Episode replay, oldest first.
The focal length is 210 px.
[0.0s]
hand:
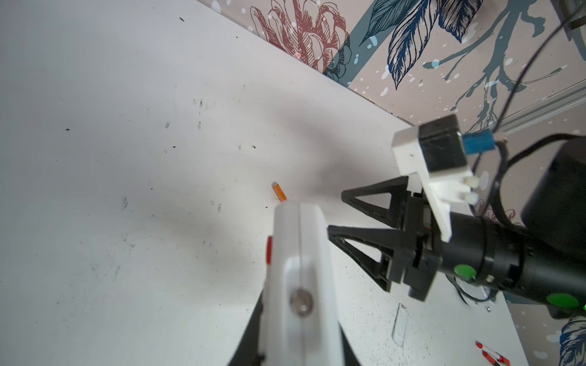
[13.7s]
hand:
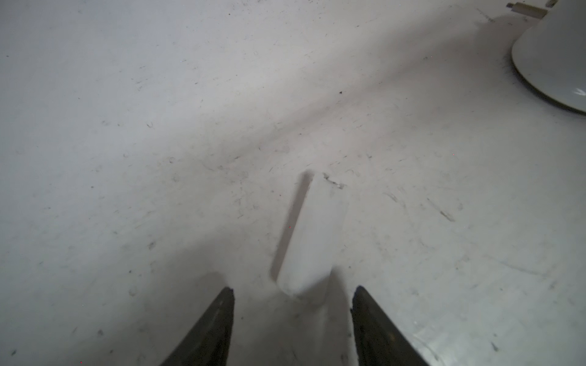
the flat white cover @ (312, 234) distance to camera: 4.5 inches
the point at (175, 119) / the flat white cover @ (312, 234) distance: 4.7 inches
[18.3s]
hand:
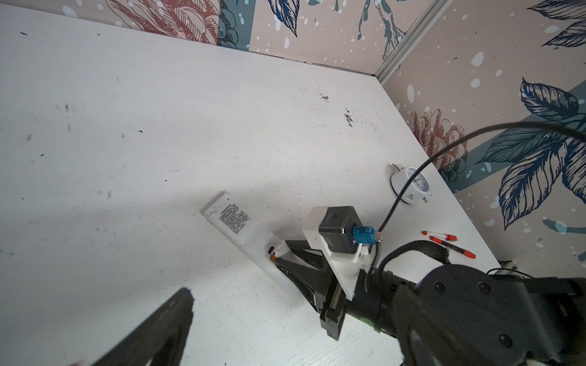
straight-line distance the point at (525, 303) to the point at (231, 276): 11.3 inches
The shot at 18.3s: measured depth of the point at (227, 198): 12.6 inches
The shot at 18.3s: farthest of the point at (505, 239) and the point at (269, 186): the point at (505, 239)
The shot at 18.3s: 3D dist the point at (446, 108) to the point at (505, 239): 16.0 inches
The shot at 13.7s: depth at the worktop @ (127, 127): 5.7 inches
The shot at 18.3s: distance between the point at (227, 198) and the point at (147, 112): 8.1 inches
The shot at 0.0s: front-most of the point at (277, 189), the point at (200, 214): the point at (200, 214)
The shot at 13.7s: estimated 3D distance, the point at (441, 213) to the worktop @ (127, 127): 8.2 inches
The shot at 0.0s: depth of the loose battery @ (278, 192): 12.6 inches
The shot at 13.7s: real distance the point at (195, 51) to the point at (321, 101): 4.5 inches
